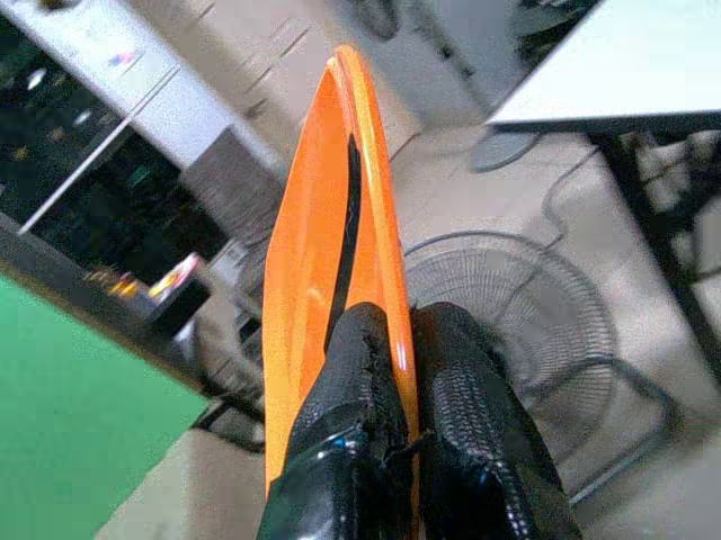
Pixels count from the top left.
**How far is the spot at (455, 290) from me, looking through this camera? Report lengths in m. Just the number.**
0.824

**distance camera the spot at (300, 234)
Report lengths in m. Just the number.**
0.208

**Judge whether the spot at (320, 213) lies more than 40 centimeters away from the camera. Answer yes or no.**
no

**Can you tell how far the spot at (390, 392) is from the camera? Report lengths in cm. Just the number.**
6.7

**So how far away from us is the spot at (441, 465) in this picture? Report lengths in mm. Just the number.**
62

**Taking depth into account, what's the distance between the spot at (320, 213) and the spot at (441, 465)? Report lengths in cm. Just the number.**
14.2

